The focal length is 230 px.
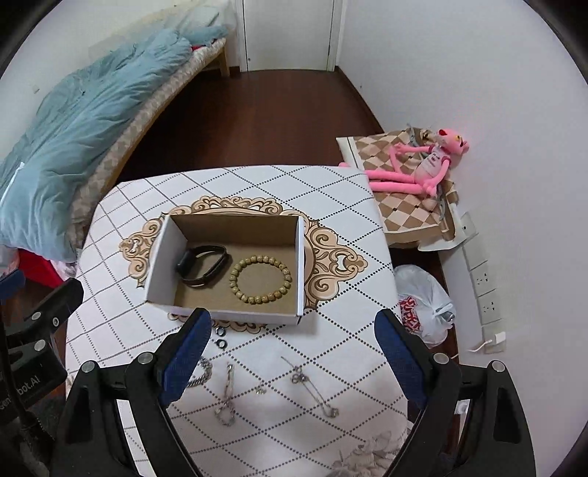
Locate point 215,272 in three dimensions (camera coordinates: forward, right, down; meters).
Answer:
(0.297, -0.105, 0.032)

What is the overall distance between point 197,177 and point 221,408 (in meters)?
0.391

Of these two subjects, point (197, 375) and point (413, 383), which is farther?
point (197, 375)

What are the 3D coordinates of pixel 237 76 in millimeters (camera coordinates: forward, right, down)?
(1656, -519, -1654)

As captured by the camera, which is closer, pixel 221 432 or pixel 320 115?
pixel 221 432

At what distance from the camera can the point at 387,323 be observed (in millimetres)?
94

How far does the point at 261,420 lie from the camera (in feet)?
0.724

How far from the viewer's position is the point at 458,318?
1.946 feet

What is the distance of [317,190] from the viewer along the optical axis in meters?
0.383

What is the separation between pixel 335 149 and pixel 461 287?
918mm

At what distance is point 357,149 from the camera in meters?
0.761

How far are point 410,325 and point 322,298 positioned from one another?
0.402m

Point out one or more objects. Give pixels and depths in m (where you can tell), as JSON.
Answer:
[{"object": "pink plush toy", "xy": [422, 165], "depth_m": 0.636}, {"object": "plastic bag", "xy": [422, 312], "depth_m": 0.540}, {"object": "beaded bracelet", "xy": [261, 278]}, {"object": "black wristband", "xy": [202, 265], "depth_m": 0.311}, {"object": "small earring", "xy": [261, 389], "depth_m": 0.241}, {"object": "table", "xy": [349, 205], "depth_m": 0.370}]

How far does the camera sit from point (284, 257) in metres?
0.320

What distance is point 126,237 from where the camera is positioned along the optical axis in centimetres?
33.2

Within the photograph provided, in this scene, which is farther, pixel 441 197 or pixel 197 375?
pixel 441 197

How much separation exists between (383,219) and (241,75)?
6.650 feet

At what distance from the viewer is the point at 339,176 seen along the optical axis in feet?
1.315
